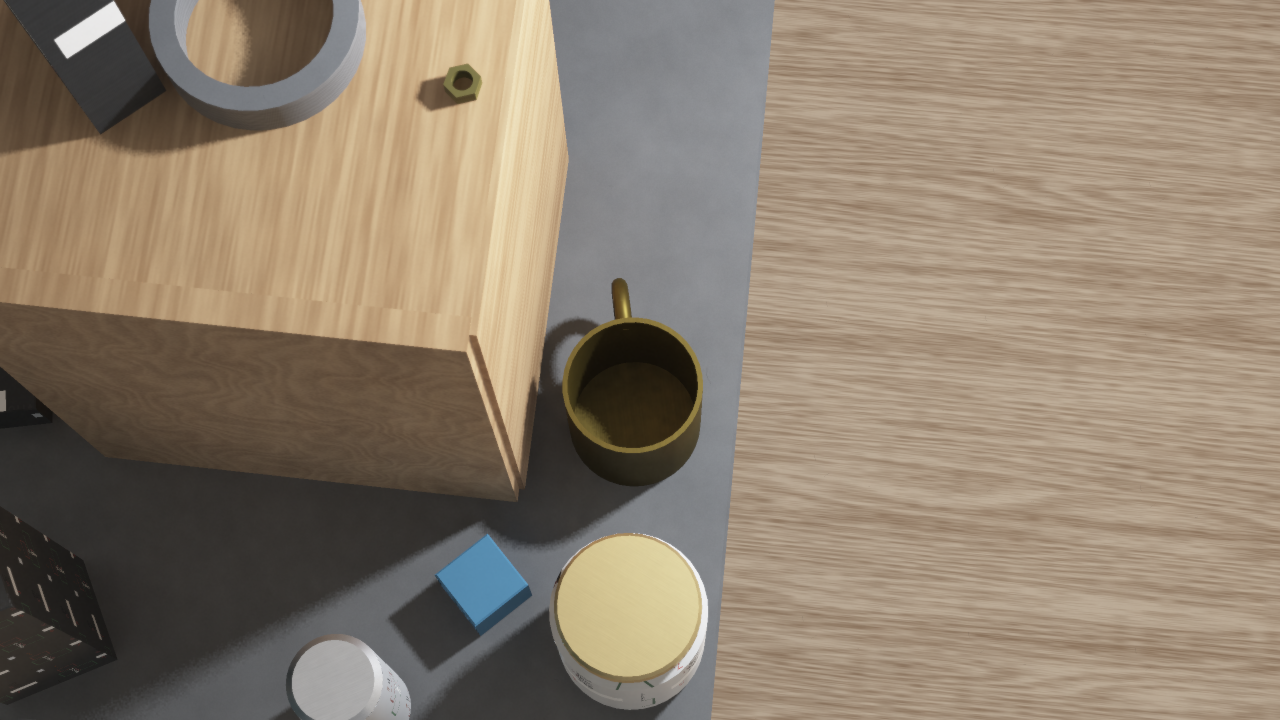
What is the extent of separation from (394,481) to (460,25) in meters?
0.355

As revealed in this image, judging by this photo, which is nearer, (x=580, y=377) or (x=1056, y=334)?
(x=580, y=377)

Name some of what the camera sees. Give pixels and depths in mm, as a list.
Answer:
- nut (458, 74): 964 mm
- cube (484, 584): 1196 mm

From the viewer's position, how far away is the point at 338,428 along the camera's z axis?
1111mm

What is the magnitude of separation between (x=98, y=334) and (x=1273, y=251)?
1459 mm

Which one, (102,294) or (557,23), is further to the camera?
(557,23)

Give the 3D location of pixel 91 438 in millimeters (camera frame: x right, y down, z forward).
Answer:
(-332, 48, 1213)

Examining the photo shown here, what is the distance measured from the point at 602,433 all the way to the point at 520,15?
355 mm

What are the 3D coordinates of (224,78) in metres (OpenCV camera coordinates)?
(-0.201, -0.136, 0.970)

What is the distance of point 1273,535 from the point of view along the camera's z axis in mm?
2013

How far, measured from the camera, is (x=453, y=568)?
3.932ft

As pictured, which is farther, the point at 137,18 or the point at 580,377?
the point at 580,377

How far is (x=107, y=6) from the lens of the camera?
0.876m

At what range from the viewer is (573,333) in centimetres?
128.0

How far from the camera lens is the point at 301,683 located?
108.7 cm

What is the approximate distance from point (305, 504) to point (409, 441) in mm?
159

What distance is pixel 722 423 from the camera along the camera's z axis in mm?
1263

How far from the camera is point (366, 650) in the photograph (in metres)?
1.093
